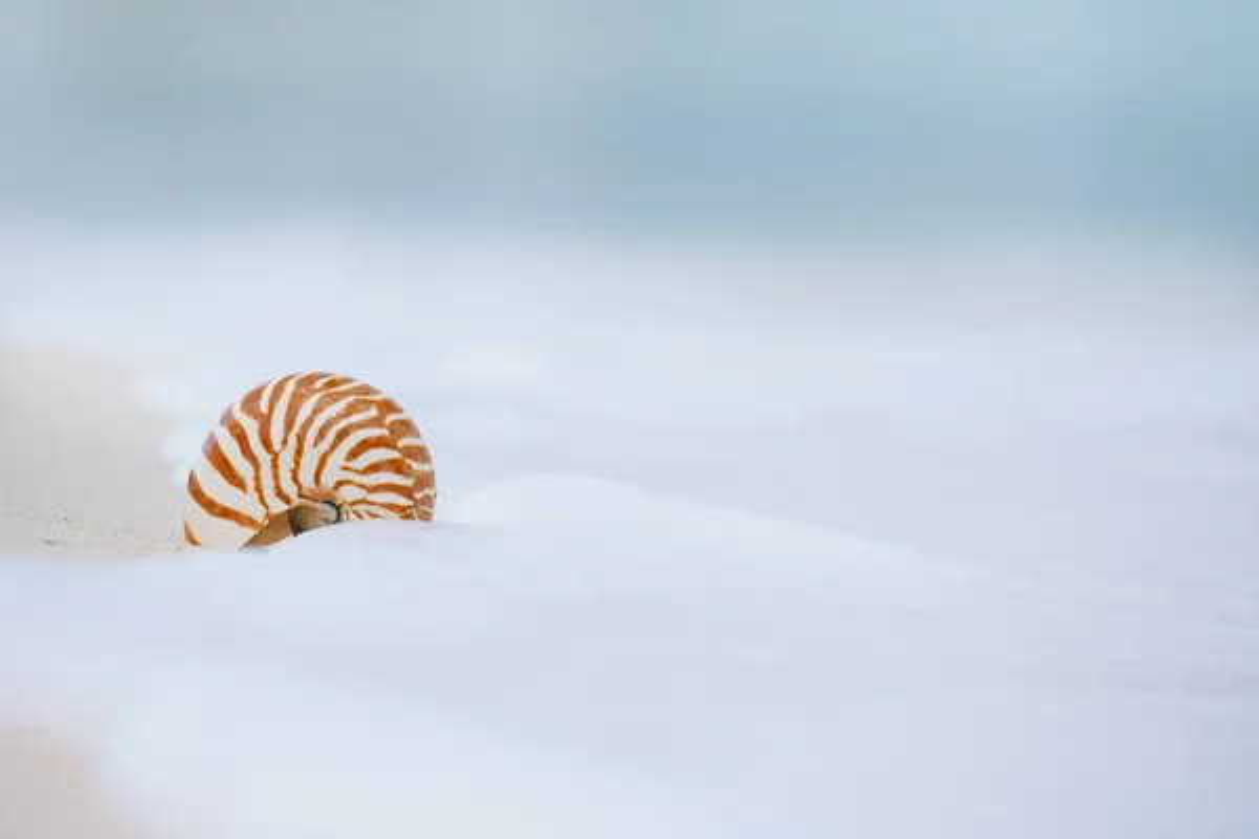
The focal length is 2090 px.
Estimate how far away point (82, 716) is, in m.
0.819
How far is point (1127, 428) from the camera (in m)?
1.257
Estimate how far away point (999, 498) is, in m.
1.219
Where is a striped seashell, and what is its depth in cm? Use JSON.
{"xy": [305, 464], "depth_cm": 107.9}
